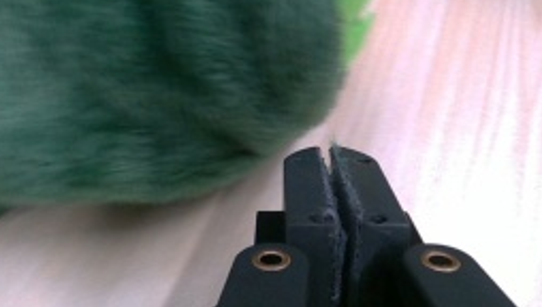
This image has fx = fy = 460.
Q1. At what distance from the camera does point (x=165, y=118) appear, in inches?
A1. Somewhere near 4.2 inches.

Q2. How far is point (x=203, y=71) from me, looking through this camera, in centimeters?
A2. It's 9.4 centimeters away.

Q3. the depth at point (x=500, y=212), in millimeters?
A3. I'd estimate 146 millimeters.

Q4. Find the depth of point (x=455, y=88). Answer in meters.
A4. That's 0.171 meters.

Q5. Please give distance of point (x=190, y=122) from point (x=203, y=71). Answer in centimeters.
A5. About 1.6 centimeters.

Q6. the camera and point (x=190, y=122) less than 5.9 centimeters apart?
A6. No

